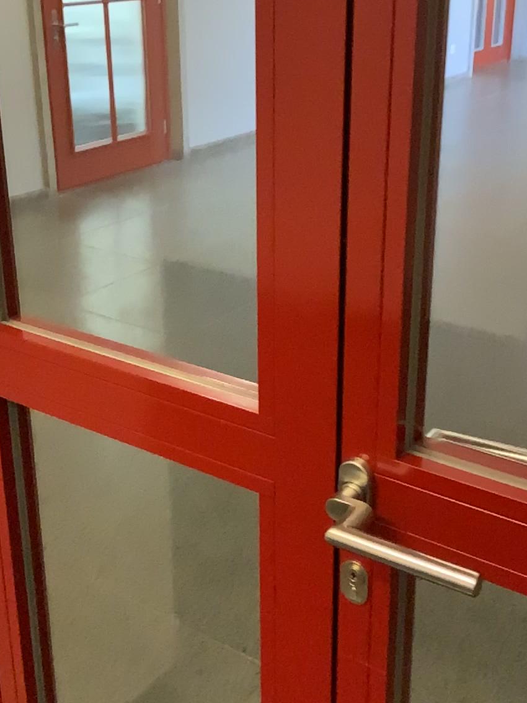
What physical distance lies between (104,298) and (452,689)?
1.15m

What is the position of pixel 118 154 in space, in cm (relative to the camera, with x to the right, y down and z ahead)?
(-26, -35, 175)

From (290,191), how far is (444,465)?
11.2 inches

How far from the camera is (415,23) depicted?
75 cm

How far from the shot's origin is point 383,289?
2.77 ft

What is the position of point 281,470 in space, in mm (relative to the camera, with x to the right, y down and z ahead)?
(17, 117, 989)

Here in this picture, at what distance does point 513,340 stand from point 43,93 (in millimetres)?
2751

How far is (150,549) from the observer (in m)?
2.17

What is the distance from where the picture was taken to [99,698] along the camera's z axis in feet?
6.82

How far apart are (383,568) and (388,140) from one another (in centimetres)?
42

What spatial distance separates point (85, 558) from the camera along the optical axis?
189 cm

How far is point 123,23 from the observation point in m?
1.67

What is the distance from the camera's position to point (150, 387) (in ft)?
3.55

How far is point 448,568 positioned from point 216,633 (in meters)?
1.64

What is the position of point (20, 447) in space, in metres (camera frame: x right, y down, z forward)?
(-0.32, 0.13, 1.32)

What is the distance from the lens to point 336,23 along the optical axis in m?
0.79

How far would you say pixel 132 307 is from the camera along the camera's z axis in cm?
186
